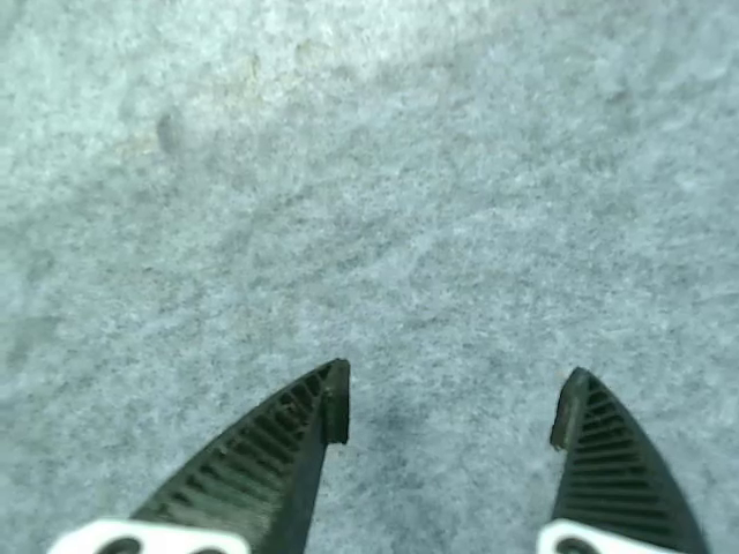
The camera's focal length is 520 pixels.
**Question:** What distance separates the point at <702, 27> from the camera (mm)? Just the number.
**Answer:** 128

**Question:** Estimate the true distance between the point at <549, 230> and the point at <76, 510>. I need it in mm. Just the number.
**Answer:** 144

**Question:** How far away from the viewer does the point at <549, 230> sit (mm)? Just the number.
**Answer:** 130

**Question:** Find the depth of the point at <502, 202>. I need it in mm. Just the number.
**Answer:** 131

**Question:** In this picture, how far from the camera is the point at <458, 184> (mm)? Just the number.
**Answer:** 132

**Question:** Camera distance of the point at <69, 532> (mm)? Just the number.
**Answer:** 139

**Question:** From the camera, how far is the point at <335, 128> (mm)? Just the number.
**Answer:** 135

